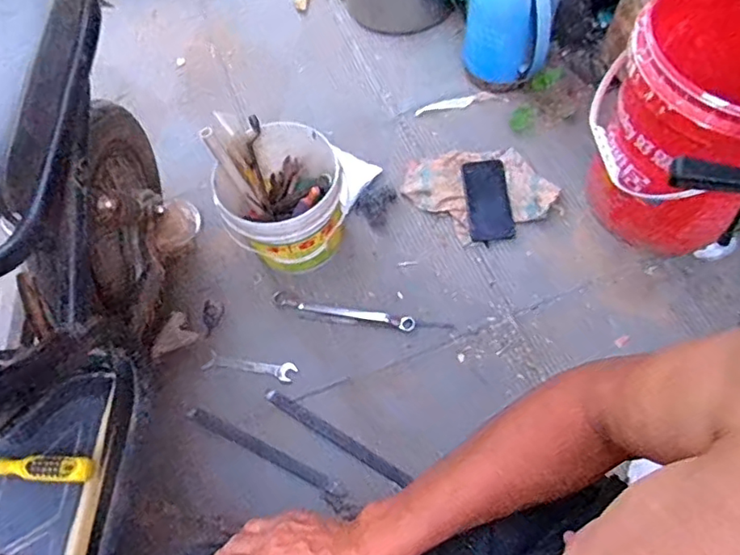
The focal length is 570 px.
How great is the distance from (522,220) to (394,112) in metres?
0.35

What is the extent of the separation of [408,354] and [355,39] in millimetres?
755

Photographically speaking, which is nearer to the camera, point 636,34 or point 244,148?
point 636,34

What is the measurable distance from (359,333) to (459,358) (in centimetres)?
17.0

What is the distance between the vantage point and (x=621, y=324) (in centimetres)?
94.9

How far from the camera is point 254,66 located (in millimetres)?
1314

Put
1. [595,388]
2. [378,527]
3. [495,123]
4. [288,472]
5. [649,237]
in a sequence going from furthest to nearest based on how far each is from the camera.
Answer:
1. [495,123]
2. [649,237]
3. [288,472]
4. [378,527]
5. [595,388]

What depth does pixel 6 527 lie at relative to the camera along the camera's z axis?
604mm

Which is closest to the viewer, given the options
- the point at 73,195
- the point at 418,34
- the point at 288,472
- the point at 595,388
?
the point at 595,388

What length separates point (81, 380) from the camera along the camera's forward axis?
66.3 cm

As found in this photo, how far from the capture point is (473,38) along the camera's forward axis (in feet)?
3.69

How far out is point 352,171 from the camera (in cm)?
112.3

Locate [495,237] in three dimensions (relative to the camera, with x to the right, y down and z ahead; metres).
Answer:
(0.224, -0.071, 1.036)

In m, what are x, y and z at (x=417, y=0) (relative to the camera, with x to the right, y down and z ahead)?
(0.101, -0.597, 1.263)

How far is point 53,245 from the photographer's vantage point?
0.60 meters

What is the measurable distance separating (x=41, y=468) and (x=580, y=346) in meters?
0.78

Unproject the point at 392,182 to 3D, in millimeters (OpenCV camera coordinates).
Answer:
(41, -177, 1091)

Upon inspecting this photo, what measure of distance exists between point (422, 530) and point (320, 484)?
0.46 m

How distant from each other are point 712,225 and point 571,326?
10.40 inches

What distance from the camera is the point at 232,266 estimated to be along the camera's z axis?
103.8 cm

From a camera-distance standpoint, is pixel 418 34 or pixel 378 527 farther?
pixel 418 34

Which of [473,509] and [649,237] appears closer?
[473,509]

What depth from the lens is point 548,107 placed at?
114.6cm
